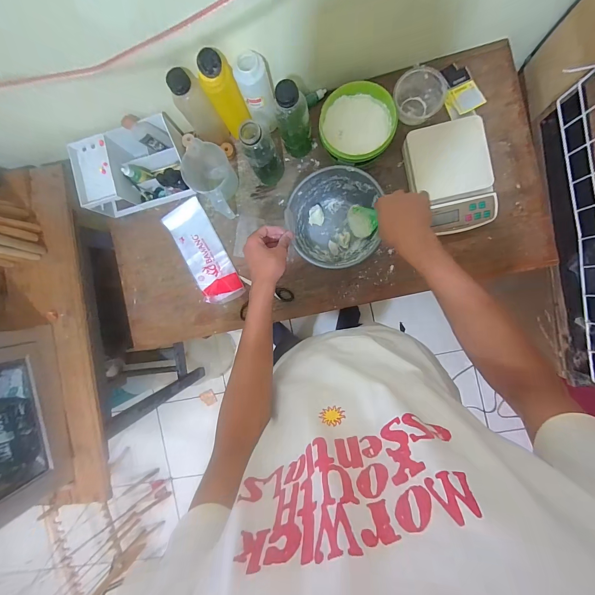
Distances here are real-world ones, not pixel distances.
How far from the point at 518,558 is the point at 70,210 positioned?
902 mm

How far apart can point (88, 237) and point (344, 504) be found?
0.809 m

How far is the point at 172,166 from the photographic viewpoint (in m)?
0.665

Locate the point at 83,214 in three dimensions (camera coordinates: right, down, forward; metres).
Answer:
(-0.516, -0.200, 0.699)

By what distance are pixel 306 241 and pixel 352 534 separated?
547 millimetres

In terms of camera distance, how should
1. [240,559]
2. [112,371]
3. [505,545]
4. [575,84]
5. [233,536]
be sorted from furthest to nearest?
[112,371], [575,84], [233,536], [240,559], [505,545]

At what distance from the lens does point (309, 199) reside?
644mm

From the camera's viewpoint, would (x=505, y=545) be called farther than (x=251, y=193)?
No

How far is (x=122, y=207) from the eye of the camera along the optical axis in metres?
0.754

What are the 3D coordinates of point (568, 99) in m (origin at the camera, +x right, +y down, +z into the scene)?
(0.556, -0.406, 0.596)

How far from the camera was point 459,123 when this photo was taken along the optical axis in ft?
1.913

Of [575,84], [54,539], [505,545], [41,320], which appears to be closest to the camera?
[505,545]

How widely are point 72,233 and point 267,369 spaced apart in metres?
0.586

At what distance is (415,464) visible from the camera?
241mm

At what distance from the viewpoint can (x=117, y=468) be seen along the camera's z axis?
1.501 metres

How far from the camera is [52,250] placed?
673 millimetres

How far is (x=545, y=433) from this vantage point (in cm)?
28.1

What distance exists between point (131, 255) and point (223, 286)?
258mm

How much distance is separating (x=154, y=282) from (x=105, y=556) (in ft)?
4.790

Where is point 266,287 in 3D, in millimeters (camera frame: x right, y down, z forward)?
(-51, -16, 480)

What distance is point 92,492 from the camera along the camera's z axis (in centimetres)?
65.1

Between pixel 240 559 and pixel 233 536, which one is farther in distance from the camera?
pixel 233 536

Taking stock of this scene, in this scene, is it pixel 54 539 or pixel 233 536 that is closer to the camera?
pixel 233 536
